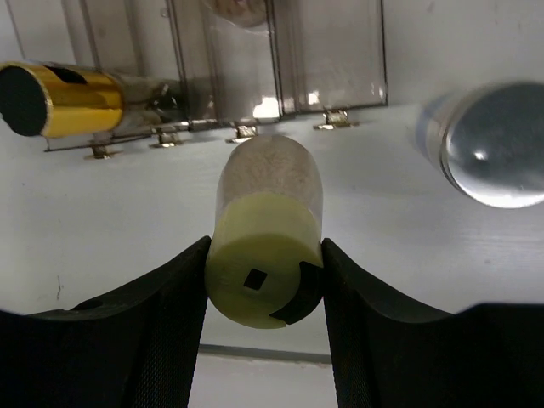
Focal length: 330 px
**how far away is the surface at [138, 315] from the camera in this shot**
7.3cm

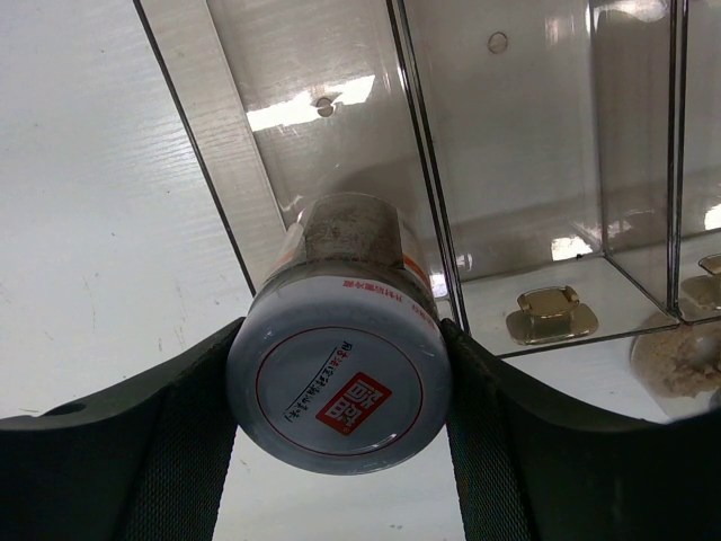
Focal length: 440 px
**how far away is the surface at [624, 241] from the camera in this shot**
22.0cm

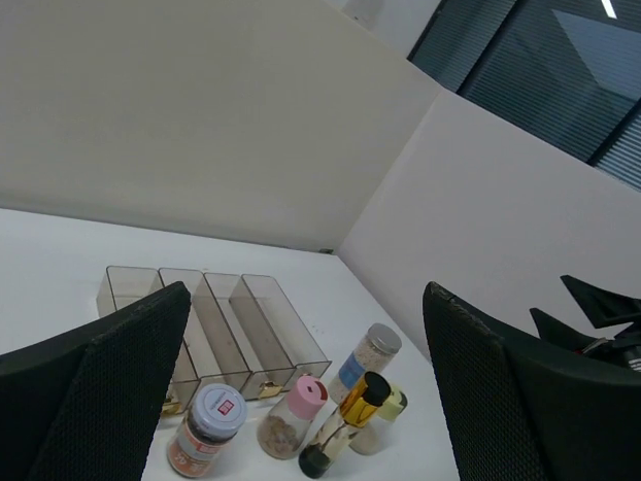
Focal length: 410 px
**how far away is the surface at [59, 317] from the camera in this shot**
54.1cm

